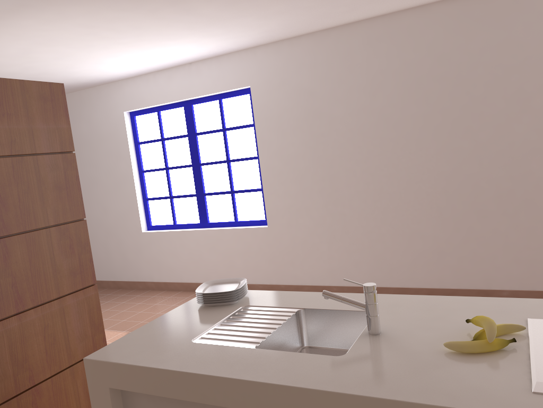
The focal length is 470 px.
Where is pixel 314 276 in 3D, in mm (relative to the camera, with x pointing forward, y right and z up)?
(4688, 426, -722)

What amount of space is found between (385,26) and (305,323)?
3002mm

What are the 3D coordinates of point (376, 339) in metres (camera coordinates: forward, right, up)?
(1.56, 0.35, -0.45)

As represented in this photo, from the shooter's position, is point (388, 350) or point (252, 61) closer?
point (388, 350)

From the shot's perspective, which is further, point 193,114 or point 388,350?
point 193,114

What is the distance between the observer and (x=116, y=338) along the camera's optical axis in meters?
4.17

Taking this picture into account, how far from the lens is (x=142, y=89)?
5.32m

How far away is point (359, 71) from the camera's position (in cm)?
418

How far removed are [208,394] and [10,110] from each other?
186cm

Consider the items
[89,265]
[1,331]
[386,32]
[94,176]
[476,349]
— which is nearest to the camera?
[476,349]

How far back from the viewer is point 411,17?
12.9 ft

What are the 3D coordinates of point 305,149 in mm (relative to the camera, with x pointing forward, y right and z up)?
(4528, 329, 523)

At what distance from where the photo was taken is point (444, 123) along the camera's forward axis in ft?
12.9

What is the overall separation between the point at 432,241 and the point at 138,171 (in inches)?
136

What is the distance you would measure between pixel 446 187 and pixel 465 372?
9.67 ft

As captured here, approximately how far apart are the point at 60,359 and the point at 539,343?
7.73ft

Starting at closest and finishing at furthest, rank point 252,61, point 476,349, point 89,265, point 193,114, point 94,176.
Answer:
point 476,349 → point 89,265 → point 252,61 → point 193,114 → point 94,176

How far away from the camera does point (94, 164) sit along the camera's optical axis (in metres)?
5.84

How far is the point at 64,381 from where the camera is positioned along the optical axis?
8.61 feet

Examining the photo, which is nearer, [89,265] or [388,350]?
[388,350]

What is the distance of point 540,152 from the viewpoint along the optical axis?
364cm

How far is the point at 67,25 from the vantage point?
325 cm

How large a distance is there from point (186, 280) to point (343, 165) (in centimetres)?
232
